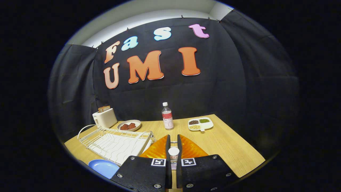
Going straight from point (241, 100) to the white toaster at (105, 118) covers 110.2 cm.
The camera is separated from the white toaster at (105, 118) by 48.5 cm.
A string stretched from point (195, 50) to the wooden table at (229, 149) would measure 76.7 cm.
From where the picture was taken, the wooden table at (229, 149) is about 21.9 cm away.
Between the orange ribbed basket at (192, 149) and point (163, 159), the object deeper in the scene is the orange ribbed basket at (192, 149).
The segment joining the orange ribbed basket at (192, 149) and point (187, 144) has a length of 1.6 cm.
The vector from point (143, 70) to point (163, 159) has a length of 72.2 cm.
Seen from the camera, point (195, 50) lies at a depth of 58.6 cm.
